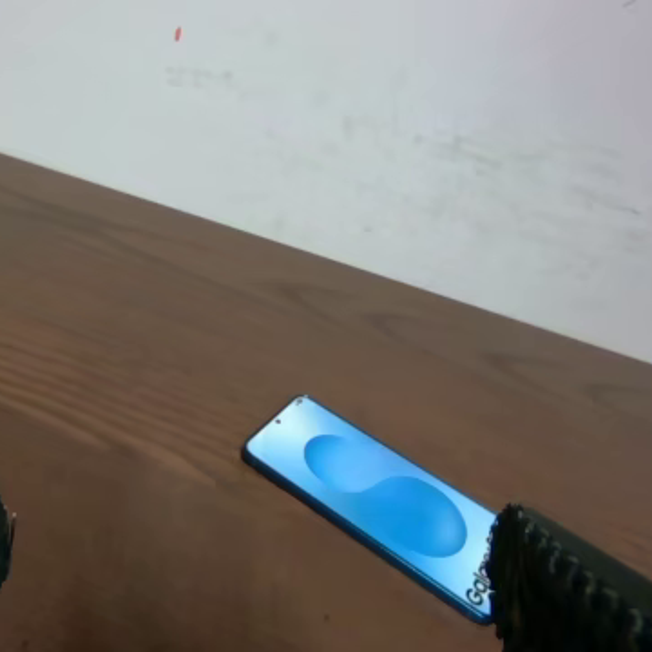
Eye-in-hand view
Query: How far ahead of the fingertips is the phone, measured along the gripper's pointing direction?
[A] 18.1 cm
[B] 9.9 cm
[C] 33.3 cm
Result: A
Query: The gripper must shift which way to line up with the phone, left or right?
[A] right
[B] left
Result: A
